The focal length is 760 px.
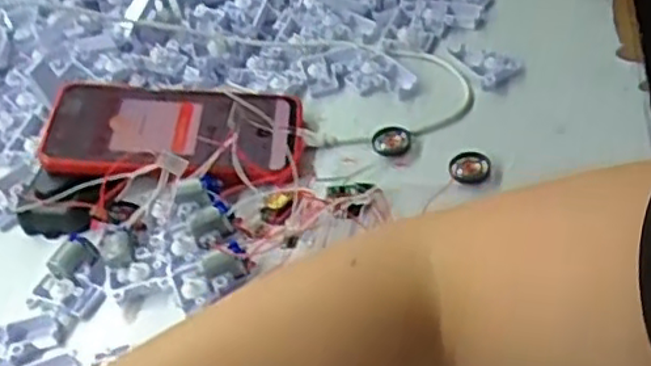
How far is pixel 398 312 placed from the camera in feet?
0.840

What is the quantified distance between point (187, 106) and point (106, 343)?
0.562 ft

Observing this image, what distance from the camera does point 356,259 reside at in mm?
273

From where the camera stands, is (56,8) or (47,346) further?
(56,8)

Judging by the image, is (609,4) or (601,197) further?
(609,4)

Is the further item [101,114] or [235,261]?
[101,114]

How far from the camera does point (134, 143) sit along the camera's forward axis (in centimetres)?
50.2

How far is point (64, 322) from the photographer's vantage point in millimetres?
445

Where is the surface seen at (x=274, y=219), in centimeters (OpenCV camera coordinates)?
(-3.1, 2.3, 47.6)

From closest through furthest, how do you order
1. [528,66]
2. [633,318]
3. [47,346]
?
[633,318] → [47,346] → [528,66]

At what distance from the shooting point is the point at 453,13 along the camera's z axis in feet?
1.939

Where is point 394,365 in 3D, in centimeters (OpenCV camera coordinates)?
(2.4, 6.3, 25.9)

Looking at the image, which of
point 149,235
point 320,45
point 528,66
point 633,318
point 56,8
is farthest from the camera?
point 56,8

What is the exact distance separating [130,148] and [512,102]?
25.8cm

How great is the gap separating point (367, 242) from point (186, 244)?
209 millimetres

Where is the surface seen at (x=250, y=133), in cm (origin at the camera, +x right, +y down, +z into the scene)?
(-4.7, -3.1, 49.6)

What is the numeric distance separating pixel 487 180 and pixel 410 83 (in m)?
0.113

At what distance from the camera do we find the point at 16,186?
527mm

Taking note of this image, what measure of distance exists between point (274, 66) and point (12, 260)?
22.8cm

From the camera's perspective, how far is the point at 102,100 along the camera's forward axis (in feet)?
1.750

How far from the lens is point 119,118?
52.1 cm

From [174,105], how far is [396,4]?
7.82 inches

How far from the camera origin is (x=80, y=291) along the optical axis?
45.2cm
